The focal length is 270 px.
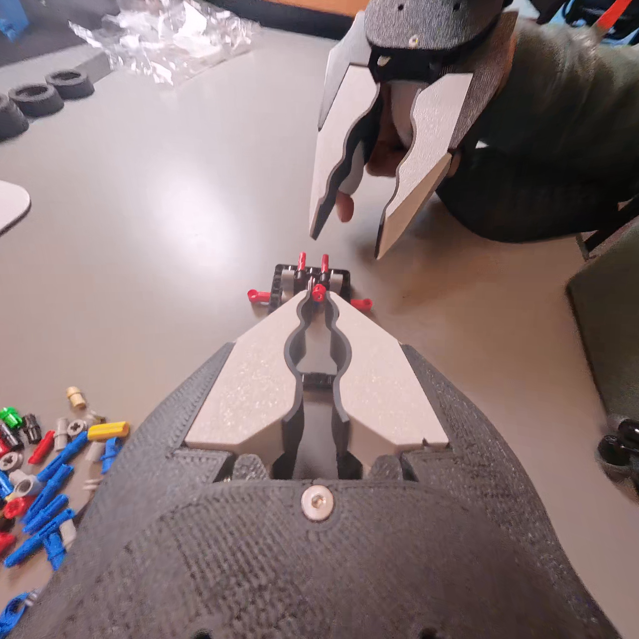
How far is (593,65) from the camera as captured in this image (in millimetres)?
205

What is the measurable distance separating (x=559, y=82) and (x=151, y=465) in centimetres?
34.2

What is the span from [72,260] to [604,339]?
0.382 m

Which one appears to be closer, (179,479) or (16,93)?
(179,479)

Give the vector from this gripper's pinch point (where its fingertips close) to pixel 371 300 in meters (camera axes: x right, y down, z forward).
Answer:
(0.039, 0.000, 0.051)

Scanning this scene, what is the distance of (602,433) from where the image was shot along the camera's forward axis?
0.165 m

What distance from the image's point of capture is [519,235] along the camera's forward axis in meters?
0.242

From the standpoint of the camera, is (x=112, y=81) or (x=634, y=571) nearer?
(x=634, y=571)

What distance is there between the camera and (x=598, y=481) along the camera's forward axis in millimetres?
151

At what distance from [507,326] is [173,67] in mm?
508

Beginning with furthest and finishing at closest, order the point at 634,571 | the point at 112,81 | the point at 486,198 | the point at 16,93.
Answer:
the point at 112,81, the point at 16,93, the point at 486,198, the point at 634,571

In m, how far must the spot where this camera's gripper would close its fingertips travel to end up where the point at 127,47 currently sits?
0.503

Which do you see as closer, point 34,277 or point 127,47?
point 34,277

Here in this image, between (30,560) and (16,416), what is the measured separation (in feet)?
0.222

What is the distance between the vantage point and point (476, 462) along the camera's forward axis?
0.199 ft

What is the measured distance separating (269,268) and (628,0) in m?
2.171

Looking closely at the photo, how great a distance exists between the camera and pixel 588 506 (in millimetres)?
144

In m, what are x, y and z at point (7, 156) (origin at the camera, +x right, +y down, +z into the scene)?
(-0.292, -0.153, 0.251)

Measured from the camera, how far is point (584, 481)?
150 mm

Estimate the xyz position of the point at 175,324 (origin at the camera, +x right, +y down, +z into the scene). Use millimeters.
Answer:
(-96, 4, 179)

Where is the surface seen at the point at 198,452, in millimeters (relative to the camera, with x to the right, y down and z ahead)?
(-28, 31, 63)

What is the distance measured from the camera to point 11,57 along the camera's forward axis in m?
0.341

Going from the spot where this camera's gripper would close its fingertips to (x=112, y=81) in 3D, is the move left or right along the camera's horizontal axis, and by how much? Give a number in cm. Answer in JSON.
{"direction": "left", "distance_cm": 26.4}

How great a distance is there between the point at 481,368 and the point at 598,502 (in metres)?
0.086

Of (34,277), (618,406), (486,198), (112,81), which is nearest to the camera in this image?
(618,406)

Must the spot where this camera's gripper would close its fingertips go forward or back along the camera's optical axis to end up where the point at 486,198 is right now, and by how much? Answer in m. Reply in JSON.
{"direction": "forward", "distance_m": 0.096}

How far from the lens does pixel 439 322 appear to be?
0.648 ft
